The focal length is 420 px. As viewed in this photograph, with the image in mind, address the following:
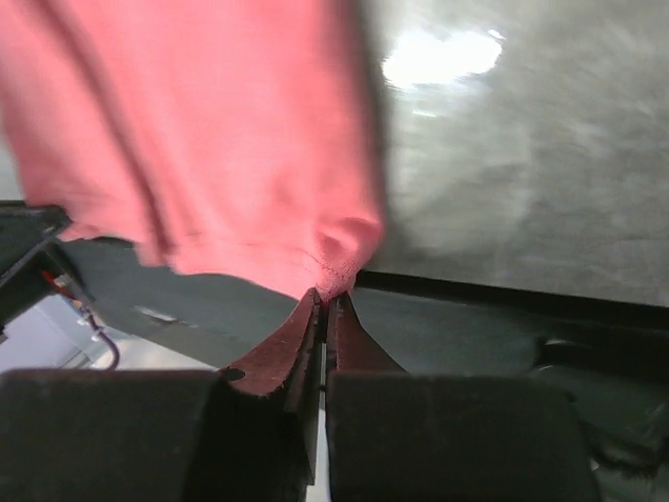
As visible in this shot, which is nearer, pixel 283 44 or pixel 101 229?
pixel 283 44

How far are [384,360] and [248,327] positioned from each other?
172 millimetres

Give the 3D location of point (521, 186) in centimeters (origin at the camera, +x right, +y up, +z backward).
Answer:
(4.7, 1.6, -10.2)

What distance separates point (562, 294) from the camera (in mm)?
116

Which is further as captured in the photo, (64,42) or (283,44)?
(64,42)

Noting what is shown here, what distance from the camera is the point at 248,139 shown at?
0.14 meters

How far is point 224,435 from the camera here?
0.122 ft

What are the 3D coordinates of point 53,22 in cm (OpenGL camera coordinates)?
(-11.4, 9.3, -16.8)

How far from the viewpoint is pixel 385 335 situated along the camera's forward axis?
175mm

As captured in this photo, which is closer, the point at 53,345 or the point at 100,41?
the point at 100,41

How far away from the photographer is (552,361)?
120mm

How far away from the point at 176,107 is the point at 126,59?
2.6 centimetres

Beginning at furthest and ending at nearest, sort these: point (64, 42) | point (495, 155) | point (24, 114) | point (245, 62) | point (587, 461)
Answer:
point (24, 114) → point (64, 42) → point (245, 62) → point (495, 155) → point (587, 461)

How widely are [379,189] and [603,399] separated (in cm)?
9.0

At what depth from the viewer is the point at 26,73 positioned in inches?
7.74

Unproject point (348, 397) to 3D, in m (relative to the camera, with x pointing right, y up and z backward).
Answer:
(0.001, -0.011, -0.032)

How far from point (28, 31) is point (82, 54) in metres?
0.03

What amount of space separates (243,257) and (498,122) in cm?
12.4

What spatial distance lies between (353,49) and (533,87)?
0.04 meters

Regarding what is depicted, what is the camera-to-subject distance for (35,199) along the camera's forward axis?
0.27m

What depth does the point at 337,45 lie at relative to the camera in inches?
4.09

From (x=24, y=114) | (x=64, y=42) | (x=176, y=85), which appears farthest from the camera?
(x=24, y=114)

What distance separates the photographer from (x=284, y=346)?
0.303 feet
